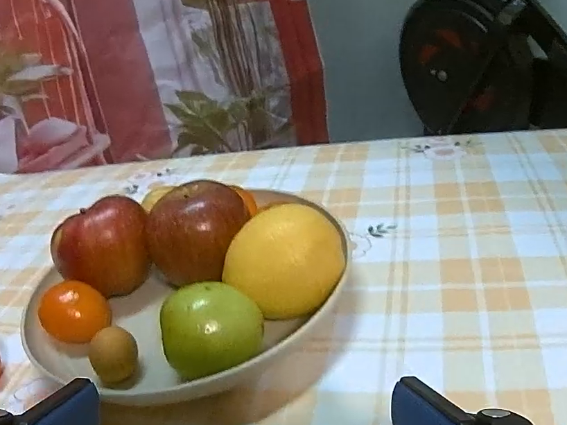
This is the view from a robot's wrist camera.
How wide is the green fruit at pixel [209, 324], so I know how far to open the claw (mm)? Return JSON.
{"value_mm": 46}

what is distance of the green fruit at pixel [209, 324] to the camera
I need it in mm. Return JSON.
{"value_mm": 226}

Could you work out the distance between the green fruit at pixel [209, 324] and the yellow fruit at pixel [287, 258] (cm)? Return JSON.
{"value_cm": 4.9}

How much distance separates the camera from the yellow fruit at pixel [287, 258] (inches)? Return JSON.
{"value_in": 9.6}

